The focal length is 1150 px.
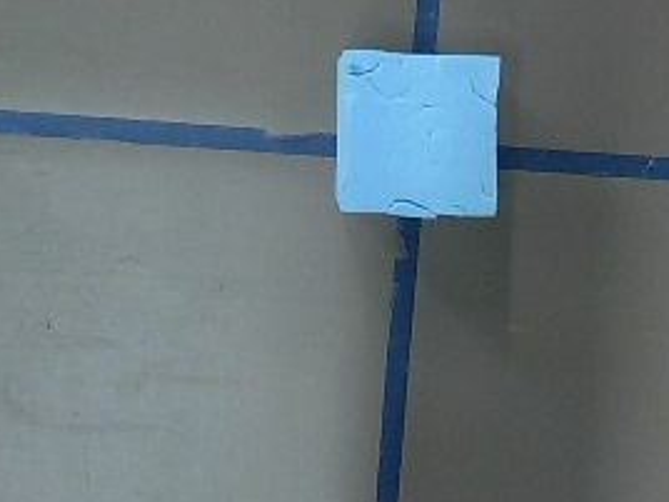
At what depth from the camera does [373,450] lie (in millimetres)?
505

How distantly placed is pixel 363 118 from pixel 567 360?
151 mm

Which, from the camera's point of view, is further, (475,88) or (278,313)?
(278,313)

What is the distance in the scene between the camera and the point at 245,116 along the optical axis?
487mm

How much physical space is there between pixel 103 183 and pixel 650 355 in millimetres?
247

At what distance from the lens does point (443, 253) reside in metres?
0.495

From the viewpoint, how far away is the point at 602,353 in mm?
501

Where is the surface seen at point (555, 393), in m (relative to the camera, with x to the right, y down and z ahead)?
(0.096, 0.062, 0.503)

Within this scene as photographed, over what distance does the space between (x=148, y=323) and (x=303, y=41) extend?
137 mm

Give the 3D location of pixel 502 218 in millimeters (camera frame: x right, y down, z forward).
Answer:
(72, -14, 493)

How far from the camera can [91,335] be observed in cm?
49.7

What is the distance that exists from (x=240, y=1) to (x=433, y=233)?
127 millimetres

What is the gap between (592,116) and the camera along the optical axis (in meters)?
0.488

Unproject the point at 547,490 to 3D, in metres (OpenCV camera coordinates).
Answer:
(0.094, 0.105, 0.508)

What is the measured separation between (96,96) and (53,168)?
36 millimetres

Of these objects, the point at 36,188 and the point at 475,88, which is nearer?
the point at 475,88

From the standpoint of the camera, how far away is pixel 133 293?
495 mm

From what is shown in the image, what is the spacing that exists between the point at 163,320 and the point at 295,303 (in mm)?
57

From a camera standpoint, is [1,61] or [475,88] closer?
[475,88]

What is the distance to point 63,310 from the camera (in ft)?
1.627

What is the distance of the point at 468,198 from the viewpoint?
1.419 feet
